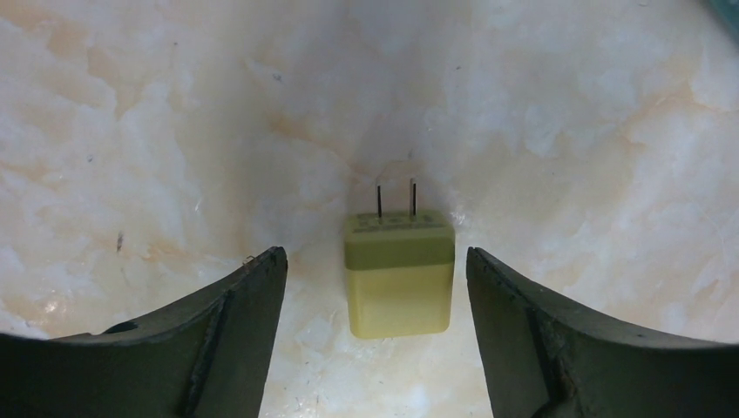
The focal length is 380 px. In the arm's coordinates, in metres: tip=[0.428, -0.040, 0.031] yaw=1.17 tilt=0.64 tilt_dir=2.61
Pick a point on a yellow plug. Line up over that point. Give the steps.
Yellow plug: pixel (398, 243)
Where the gripper would land: (375, 257)
Gap right in the image ≈ 0.006 m
Gap up in the image ≈ 0.011 m
Image right, in the arm's axes = (cos(yaw), sin(yaw)) = (cos(1.17), sin(1.17)) = (0.390, 0.921)
Image up, in the arm's axes = (-sin(yaw), cos(yaw)) = (-0.921, 0.390)
Move = gap right × image right + gap up × image up = 0.006 × (0.390, 0.921) + 0.011 × (-0.921, 0.390) = (-0.008, 0.010) m
Target = tip + move = (0.428, -0.040) + (-0.008, 0.010) = (0.420, -0.030) m
Distance to move = √((-0.008)² + 0.010²) = 0.013 m
Lined up before moving (within 0.02 m)? 0.013 < 0.02, so yes
